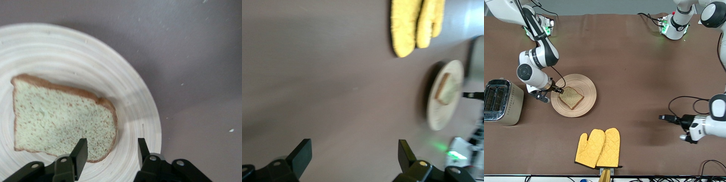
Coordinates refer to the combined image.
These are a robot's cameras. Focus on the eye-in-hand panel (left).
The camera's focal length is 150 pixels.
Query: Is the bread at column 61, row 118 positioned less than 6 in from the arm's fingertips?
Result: Yep
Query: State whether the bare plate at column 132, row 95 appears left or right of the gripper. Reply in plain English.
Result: Measured against the claw, the bare plate at column 132, row 95 lies right.
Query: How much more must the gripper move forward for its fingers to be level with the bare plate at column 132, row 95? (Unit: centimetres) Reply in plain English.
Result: The along-axis distance from the fingertips to the bare plate at column 132, row 95 works out to 2.1 cm.
